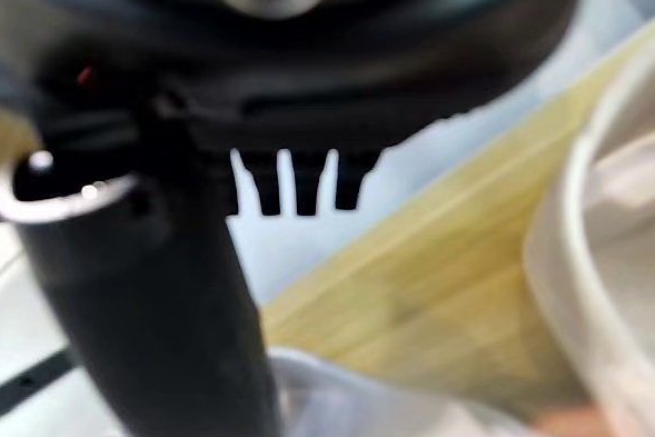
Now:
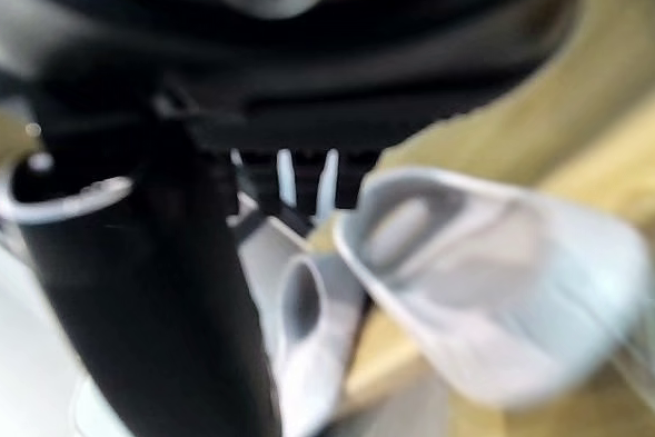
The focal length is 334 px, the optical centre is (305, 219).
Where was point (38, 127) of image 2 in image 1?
on the gripper
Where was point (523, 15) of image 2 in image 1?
on the gripper
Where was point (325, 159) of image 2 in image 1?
on the gripper
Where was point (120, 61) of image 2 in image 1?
on the gripper
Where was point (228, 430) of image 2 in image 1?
on the gripper
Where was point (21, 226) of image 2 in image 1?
on the gripper
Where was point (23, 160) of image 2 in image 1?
on the gripper
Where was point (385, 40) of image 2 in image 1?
on the gripper
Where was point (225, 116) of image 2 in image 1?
on the gripper
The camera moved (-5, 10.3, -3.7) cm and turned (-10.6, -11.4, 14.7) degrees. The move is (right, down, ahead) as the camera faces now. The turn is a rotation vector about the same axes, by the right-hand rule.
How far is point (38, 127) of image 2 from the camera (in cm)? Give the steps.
Same point in image 1: it moves with the camera, so can't triangulate
Depth ≈ 5.2 cm
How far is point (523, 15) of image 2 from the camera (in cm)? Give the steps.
Same point in image 1: it moves with the camera, so can't triangulate
Depth ≈ 4.8 cm
